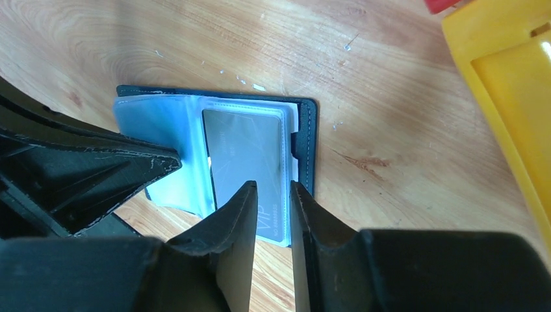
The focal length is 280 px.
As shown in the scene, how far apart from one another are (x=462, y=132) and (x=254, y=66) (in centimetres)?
10.8

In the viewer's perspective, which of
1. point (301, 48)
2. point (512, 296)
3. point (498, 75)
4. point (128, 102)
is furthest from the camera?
point (128, 102)

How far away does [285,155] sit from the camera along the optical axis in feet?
0.533

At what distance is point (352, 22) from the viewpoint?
0.413 ft

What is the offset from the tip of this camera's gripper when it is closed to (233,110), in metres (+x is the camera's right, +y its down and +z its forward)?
(-0.017, -0.044, 0.018)

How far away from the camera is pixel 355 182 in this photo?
0.156 meters

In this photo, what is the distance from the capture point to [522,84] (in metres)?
0.075

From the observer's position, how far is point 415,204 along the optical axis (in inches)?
5.69

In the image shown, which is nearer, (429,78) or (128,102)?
(429,78)

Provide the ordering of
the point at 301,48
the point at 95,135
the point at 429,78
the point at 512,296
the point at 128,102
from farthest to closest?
the point at 128,102
the point at 95,135
the point at 301,48
the point at 429,78
the point at 512,296

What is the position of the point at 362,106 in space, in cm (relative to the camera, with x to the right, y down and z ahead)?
(4.4, -2.4, 13.8)

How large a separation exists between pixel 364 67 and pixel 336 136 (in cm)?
3.8

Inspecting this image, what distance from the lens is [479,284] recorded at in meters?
0.030

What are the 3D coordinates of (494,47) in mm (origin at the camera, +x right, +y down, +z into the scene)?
(60, -29, 75)

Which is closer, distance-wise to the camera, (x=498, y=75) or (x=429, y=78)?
(x=498, y=75)

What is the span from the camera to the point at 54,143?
14.1 cm

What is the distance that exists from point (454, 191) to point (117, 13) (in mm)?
233

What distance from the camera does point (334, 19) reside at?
129 mm

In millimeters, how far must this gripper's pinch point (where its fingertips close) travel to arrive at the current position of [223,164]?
48

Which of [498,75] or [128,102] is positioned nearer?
[498,75]

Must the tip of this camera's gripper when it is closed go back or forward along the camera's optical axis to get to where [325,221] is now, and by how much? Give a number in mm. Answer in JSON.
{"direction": "back", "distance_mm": 61}

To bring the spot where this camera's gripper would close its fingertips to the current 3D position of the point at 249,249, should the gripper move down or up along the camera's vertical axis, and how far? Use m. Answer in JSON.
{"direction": "down", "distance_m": 0.019}

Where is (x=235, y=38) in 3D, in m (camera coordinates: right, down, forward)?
(-0.021, -0.066, 0.156)

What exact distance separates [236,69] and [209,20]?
0.031m

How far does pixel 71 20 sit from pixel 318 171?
224 mm

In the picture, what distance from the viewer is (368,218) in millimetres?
161

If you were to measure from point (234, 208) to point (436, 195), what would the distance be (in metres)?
0.102
